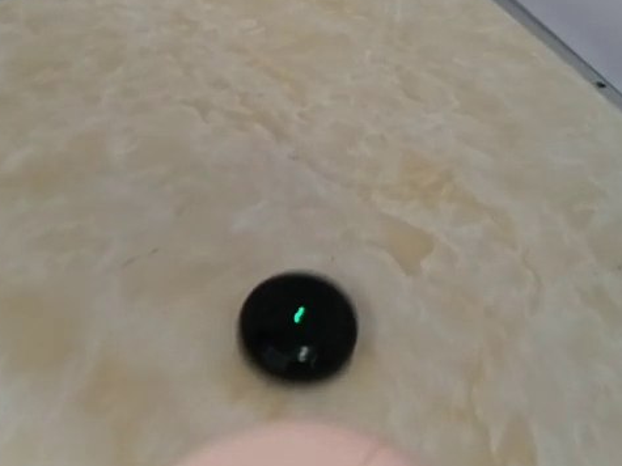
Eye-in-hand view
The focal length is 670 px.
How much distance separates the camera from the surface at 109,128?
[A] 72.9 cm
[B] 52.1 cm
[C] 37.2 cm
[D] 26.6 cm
C
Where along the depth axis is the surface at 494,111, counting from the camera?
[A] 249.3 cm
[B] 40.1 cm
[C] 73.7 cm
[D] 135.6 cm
B
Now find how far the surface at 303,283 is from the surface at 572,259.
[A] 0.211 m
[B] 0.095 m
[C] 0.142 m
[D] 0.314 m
C
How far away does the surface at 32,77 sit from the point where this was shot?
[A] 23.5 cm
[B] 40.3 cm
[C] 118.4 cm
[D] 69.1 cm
B
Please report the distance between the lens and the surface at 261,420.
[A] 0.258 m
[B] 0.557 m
A
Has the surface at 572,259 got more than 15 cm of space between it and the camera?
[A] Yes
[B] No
A
